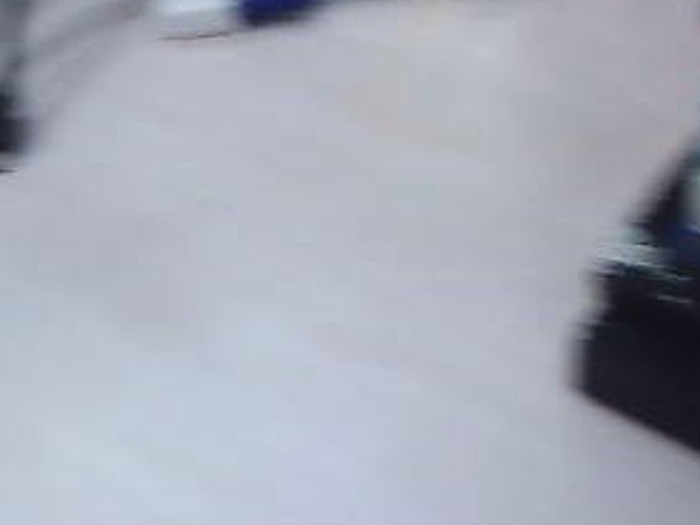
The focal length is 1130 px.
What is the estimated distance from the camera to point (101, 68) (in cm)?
54.3

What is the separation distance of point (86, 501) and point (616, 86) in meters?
0.254

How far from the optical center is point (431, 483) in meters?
0.346

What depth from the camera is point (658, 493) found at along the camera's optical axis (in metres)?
0.328

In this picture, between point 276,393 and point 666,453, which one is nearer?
point 666,453

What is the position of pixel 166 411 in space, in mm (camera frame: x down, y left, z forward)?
(52, 64, 389)

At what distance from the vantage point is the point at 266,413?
14.93 inches

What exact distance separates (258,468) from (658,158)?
183mm

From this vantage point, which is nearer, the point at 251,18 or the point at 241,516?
the point at 241,516

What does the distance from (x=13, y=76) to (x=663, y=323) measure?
1.152ft

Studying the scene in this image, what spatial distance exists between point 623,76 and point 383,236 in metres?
0.116

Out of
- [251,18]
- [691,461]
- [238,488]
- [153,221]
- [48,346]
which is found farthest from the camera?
[251,18]

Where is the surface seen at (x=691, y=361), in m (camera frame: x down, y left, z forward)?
(0.028, -0.095, 0.322)

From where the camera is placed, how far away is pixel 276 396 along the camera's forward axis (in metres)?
0.384

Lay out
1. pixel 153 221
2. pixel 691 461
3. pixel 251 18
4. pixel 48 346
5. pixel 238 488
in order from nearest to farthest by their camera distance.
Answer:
pixel 691 461
pixel 238 488
pixel 48 346
pixel 153 221
pixel 251 18

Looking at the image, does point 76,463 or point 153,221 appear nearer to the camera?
point 76,463

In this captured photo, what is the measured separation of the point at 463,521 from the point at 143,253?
0.180 metres

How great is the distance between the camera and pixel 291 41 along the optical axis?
0.522 metres

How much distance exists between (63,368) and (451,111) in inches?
7.23

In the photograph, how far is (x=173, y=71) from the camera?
52.8 centimetres

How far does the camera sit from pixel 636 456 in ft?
1.110

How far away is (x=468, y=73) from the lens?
0.477m

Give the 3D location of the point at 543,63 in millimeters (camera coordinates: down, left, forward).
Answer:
(-80, -78, 470)
